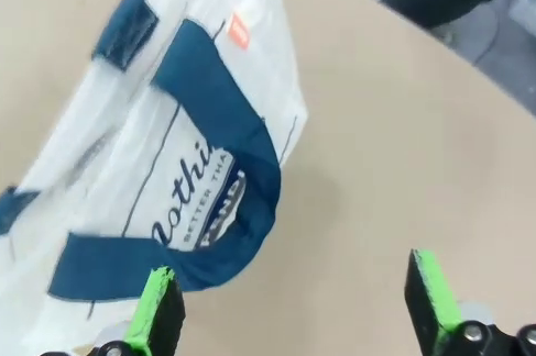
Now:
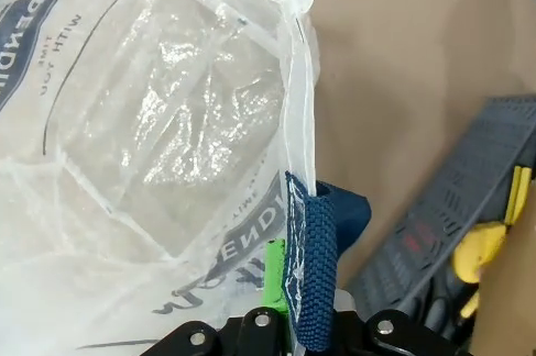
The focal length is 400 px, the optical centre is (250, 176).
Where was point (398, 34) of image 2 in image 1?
[354, 110]
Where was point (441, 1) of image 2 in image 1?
[386, 79]
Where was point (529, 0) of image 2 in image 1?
[459, 67]
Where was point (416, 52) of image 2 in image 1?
[369, 122]
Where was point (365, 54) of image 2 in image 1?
[329, 128]
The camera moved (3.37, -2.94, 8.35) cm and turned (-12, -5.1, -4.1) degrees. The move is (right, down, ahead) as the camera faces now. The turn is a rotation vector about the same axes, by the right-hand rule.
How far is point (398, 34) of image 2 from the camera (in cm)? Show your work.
In image 1: (354, 110)
Lens distortion: too large to triangulate
Depth: about 34.9 cm
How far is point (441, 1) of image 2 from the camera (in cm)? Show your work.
In image 1: (386, 79)
Lens distortion: too large to triangulate
Depth: about 33.7 cm
